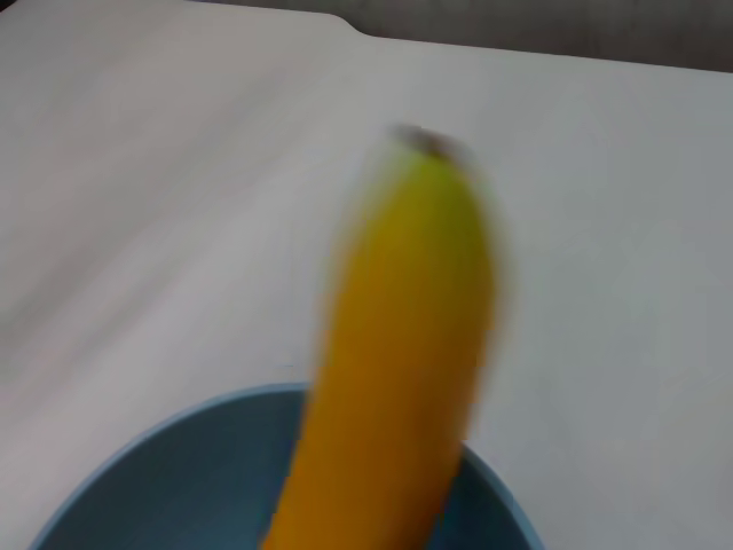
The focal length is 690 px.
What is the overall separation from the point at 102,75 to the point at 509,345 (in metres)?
0.430

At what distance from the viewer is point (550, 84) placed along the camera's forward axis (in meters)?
0.433

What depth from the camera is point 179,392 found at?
1.059 ft

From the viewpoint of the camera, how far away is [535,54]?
461 mm

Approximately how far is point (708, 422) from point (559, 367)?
5.8 cm

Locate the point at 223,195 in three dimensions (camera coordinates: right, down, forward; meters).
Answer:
(-0.091, -0.049, 0.422)

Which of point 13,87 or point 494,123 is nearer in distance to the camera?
point 494,123

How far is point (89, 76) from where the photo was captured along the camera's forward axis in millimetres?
571

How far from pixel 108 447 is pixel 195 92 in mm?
297

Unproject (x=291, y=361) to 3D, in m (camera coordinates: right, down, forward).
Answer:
(-0.038, 0.039, 0.322)

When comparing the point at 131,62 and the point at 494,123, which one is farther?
the point at 131,62

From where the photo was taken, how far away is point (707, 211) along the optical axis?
33.5 centimetres

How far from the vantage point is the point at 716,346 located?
0.284 meters

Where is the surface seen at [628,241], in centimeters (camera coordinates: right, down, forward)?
(12.1, -1.7, 33.2)

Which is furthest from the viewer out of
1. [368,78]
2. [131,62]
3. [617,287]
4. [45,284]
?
[131,62]

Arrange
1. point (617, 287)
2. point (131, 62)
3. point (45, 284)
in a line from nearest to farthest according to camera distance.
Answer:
point (617, 287) < point (45, 284) < point (131, 62)

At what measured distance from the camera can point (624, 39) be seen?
45.7 centimetres

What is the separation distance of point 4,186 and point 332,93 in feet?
0.766

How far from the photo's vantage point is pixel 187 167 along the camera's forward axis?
451mm

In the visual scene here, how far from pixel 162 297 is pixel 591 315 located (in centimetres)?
21.8

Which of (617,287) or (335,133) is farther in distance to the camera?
(335,133)

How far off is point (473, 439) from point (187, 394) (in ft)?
0.438

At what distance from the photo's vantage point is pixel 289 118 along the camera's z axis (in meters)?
0.468
